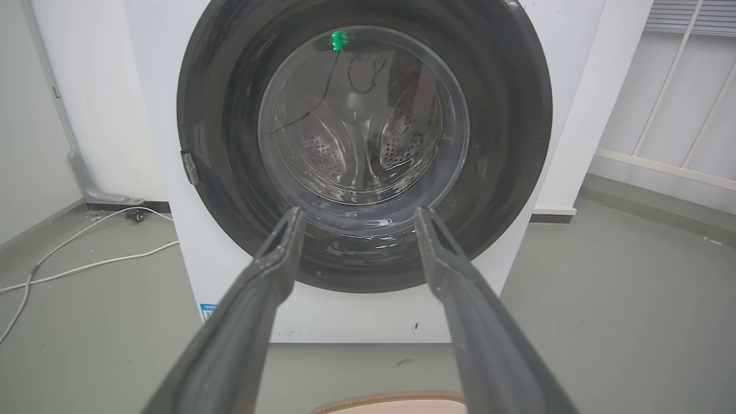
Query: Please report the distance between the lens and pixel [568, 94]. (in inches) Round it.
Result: Somewhere near 16 inches.
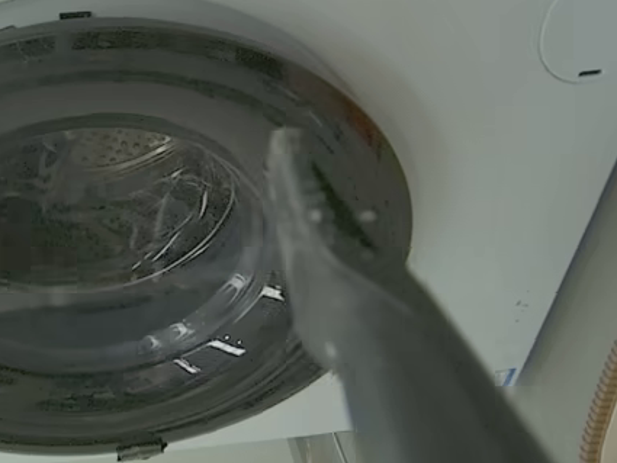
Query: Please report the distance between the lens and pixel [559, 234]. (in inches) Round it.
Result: Somewhere near 30 inches.
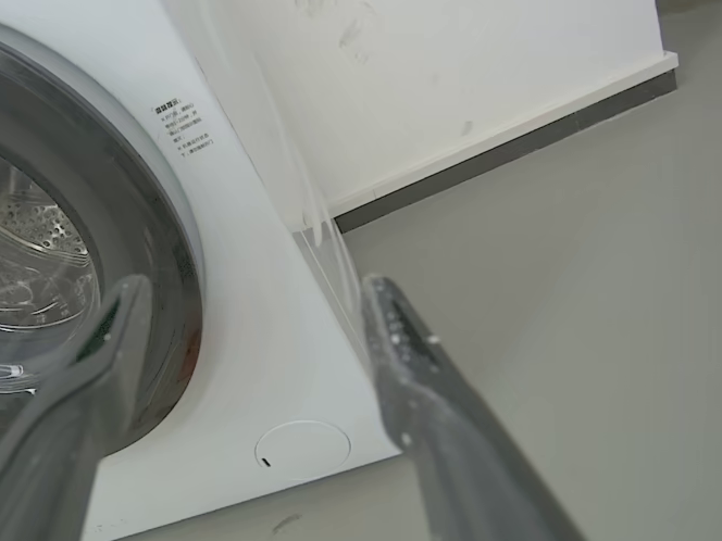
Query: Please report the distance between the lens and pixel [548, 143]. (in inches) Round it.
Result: Somewhere near 46 inches.
